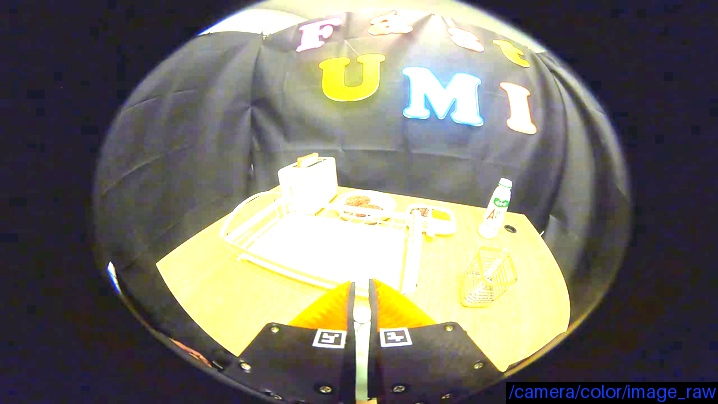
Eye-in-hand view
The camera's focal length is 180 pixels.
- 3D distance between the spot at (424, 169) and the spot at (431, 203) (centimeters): 18.1
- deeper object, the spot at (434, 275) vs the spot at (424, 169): spot at (424, 169)
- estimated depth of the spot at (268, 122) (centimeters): 77.5
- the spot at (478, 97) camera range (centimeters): 51.6
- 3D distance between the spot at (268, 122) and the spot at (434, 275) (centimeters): 104.5
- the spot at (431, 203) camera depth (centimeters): 67.3
